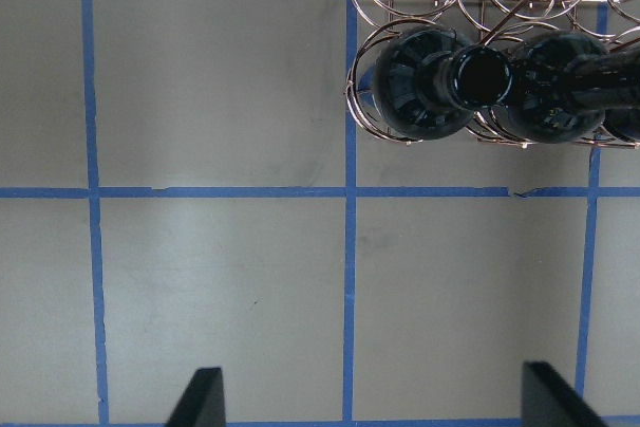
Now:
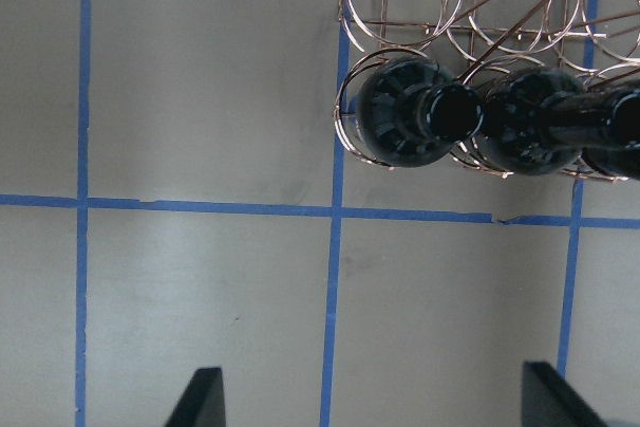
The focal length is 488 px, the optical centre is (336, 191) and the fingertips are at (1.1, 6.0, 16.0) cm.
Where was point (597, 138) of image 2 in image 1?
[628, 99]
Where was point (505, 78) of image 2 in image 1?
[522, 46]
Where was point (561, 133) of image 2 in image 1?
[586, 97]
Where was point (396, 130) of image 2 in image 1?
[416, 101]
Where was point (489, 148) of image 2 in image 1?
[509, 117]
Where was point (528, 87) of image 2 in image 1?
[548, 52]
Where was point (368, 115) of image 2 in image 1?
[385, 88]
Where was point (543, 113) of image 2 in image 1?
[566, 77]
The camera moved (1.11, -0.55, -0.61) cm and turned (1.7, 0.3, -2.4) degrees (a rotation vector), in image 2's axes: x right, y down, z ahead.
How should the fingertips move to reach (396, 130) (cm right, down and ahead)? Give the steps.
In image 1: (416, 101)
Lens distortion: small
With the camera's turn undone = (416, 101) rotated by (-1.7, -0.3, 2.4) degrees = (416, 119)
Disparity in x = 416 − 396 = 20 px
Pixels from centre = 416 − 336 = 80 px
Depth = (focal length × move right − pixels from centre × move ahead) / disparity = (488 × 1.11 − 80 × (-0.61)) / 20 = (541.68 − (-48.8)) / 20 = 590.48 / 20 = 29.5 cm
Right of the camera = (x − centre x) × depth / focal length = (396 − 336) × 29.5 / 488 = 3.6 cm
Down from the camera = (y − centre y) × depth / focal length = (130 − 191) × 29.5 / 488 = -3.7 cm
From the fingertips = (right, down, depth) − fingertips = (3.6, -3.7, 29.5) − (1.1, 6.0, 16.0) = (2.5, -9.7, 13.5) cm
Would closing now pinch that exact spot? no
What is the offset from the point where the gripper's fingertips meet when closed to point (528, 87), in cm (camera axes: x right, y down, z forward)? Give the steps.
In image 1: (548, 52)
Lens distortion: small
With the camera's turn undone = (548, 52) rotated by (-1.7, -0.3, 2.4) degrees = (549, 77)
Disparity in x = 549 − 528 = 21 px
Pixels from centre = 549 − 336 = 213 px
Depth = (focal length × move right − pixels from centre × move ahead) / disparity = (488 × 1.11 − 213 × (-0.61)) / 21 = (541.68 − (-129.93)) / 21 = 671.61 / 21 = 32.0 cm
Right of the camera = (x − centre x) × depth / focal length = (528 − 336) × 32.0 / 488 = 12.6 cm
Down from the camera = (y − centre y) × depth / focal length = (87 − 191) × 32.0 / 488 = -6.8 cm
From the fingertips = (right, down, depth) − fingertips = (12.6, -6.8, 32.0) − (1.1, 6.0, 16.0) = (11.5, -12.8, 16.0) cm
Would closing now pinch that exact spot? no
